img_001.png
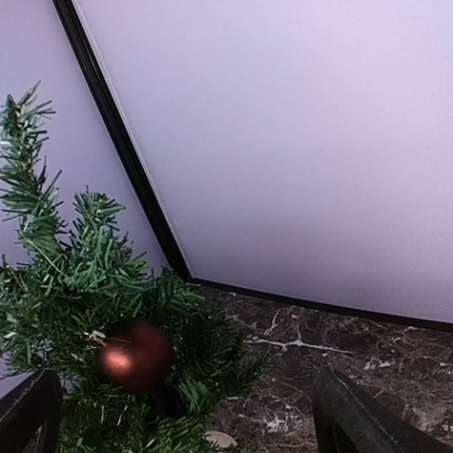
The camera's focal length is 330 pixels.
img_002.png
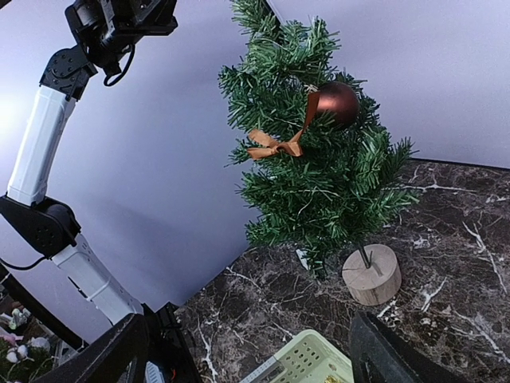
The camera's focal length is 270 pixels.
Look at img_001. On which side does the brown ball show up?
left
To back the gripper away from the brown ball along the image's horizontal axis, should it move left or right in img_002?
left
